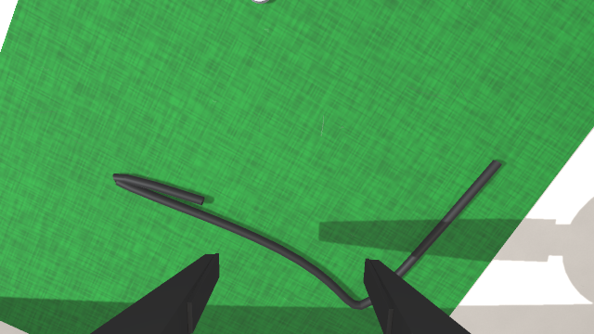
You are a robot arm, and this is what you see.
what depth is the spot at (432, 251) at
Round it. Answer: Maybe 18 cm.
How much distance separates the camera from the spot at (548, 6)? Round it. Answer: Roughly 15 cm.
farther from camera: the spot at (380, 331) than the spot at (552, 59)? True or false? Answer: True.
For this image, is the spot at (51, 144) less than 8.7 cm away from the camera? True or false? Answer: False.
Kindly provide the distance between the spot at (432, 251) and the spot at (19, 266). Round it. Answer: approx 26 cm
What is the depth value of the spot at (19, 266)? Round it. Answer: The depth is 18 cm.
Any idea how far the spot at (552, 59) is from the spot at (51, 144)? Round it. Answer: The distance is about 28 cm.
